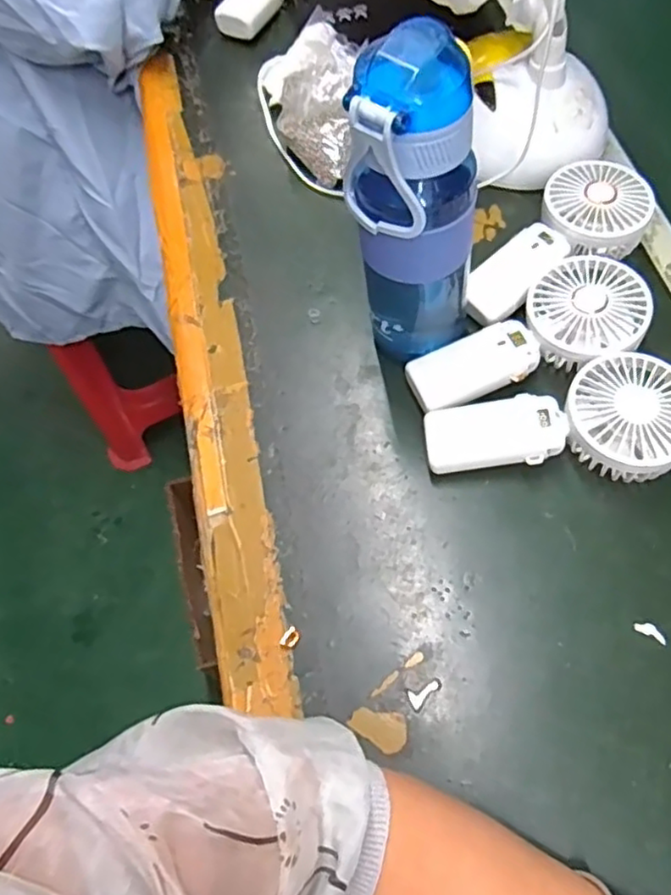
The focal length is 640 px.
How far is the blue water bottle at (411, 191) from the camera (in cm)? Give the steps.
Edges: (411, 18), (408, 361)
Real size ≈ 21.8 cm
Size in the image = √((411 − 408)² + (361 − 18)²) = 343 px
Depth = focal length × real size / size in the image = 640 × 21.8 / 343 = 40.7 cm
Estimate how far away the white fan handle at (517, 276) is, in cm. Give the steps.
Edges: (470, 316), (555, 230)
Real size ≈ 9.4 cm
Size in the image = √((555 − 470)² + (316 − 230)²) = 121 px
Depth = focal length × real size / size in the image = 640 × 9.4 / 121 = 49.7 cm
